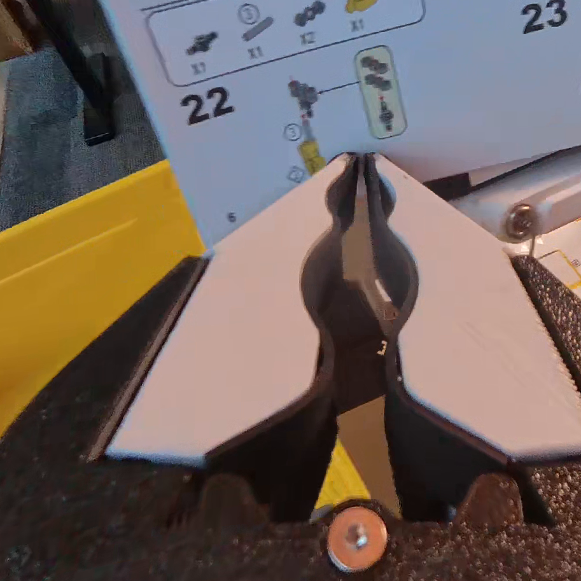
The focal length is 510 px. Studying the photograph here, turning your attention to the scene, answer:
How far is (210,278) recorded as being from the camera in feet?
0.313

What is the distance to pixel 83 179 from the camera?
1.604m

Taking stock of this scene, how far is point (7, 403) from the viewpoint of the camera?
14.25 inches

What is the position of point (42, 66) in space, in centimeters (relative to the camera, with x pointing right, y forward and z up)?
(-93.5, 204.8, 88.9)

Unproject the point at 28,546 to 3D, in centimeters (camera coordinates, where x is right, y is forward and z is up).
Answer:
(-2.7, 6.5, -2.6)

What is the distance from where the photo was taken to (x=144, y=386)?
7.9 cm

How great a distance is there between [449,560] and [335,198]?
0.255 ft

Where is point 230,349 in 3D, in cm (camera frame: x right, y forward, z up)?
(-0.8, 8.3, -0.8)

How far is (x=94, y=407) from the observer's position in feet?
0.255

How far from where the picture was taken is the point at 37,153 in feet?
5.656

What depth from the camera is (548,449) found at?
6.4 centimetres

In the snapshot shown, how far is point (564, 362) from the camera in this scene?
0.073 m

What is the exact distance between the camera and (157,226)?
32.5 cm
